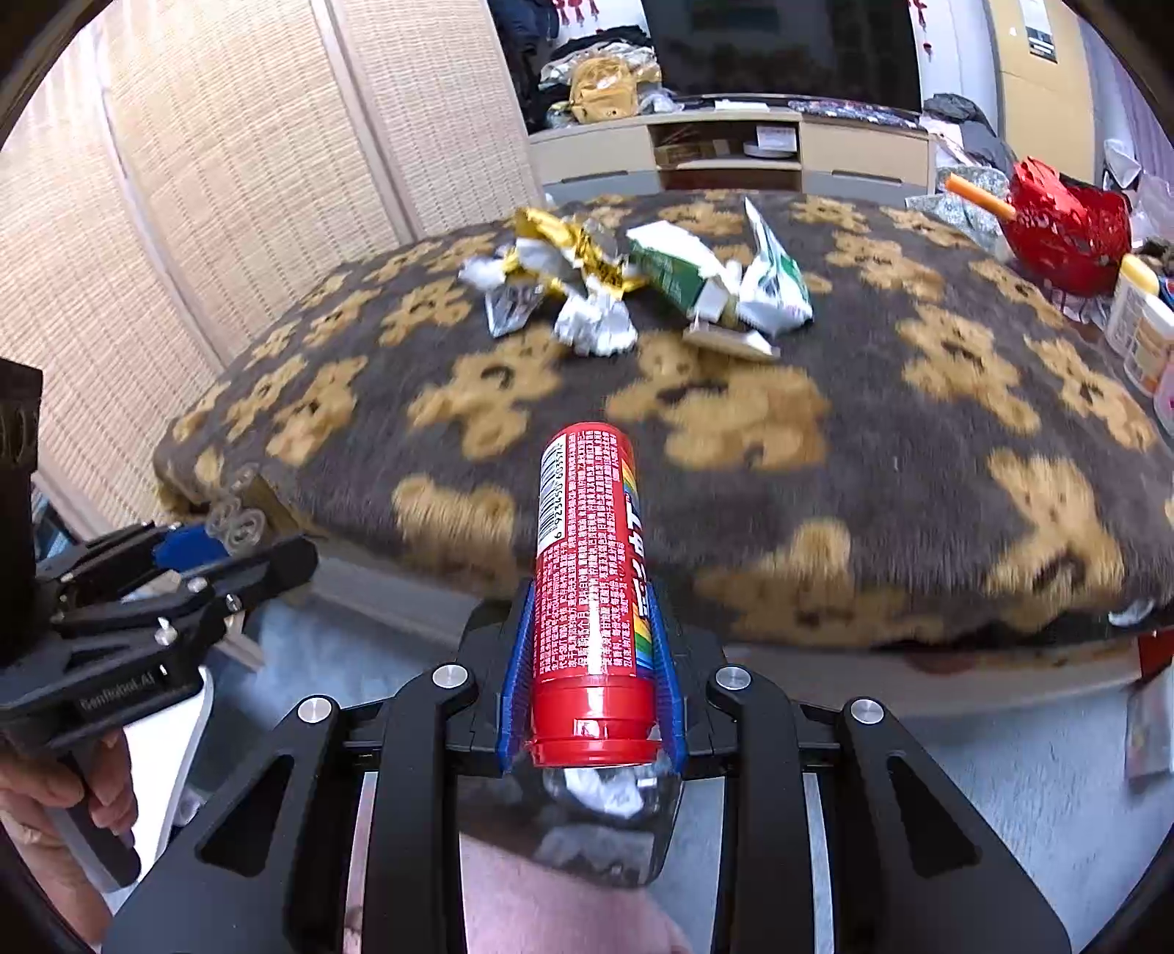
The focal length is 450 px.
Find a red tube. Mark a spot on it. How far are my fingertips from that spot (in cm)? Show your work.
Where the fingertips would meet: pixel (589, 607), depth: about 12.9 cm
Red tube: pixel (593, 707), depth: about 8.1 cm
Ahead = object depth - fingertip depth = 8.1 - 12.9 = -4.8 cm
Right of the fingertips: about 0.0 cm
Down from the fingertips: about 0.7 cm
Total distance = sqrt(ahead^2 + right^2 + down^2) = sqrt((-4.8)^2 + 0.0^2 + 0.7^2) = 4.9 cm
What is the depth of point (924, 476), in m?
0.162
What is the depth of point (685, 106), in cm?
121.2
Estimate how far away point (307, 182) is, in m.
0.596
